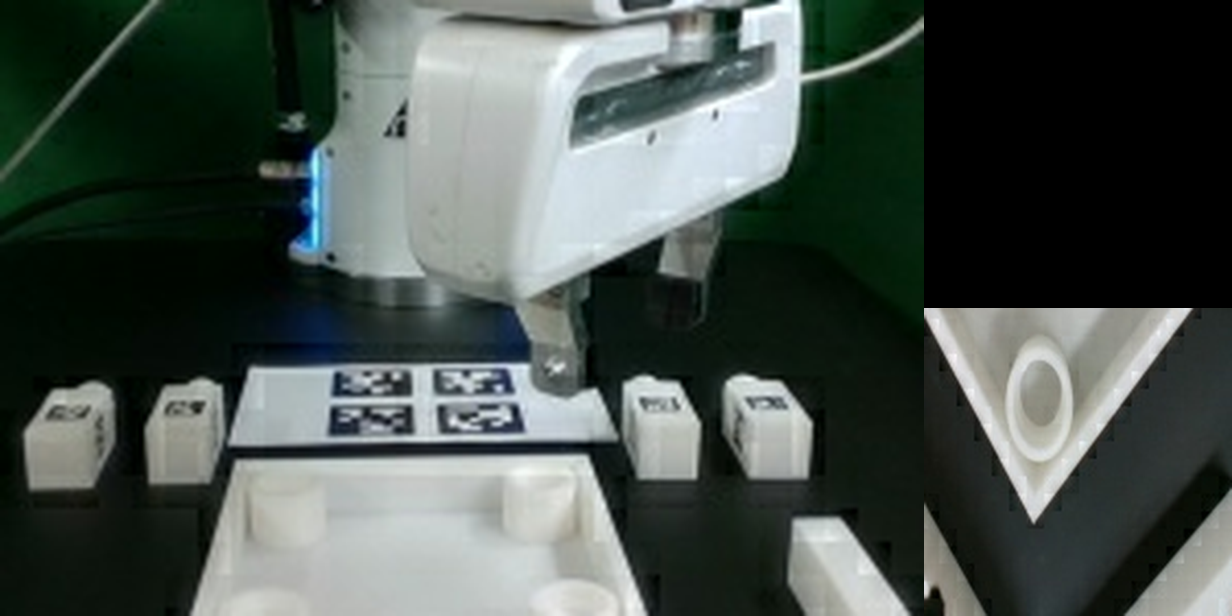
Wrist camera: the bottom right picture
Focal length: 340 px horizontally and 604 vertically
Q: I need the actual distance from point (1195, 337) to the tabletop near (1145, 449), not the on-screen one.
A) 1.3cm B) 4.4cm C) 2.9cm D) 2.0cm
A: B
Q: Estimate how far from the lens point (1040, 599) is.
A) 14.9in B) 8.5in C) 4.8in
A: B
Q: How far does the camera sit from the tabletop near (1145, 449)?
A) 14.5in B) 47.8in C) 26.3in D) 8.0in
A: D
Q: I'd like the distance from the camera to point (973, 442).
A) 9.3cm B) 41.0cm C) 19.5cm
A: C
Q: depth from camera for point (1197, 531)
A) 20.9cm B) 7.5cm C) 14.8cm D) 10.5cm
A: A
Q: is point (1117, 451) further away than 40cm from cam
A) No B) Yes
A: A
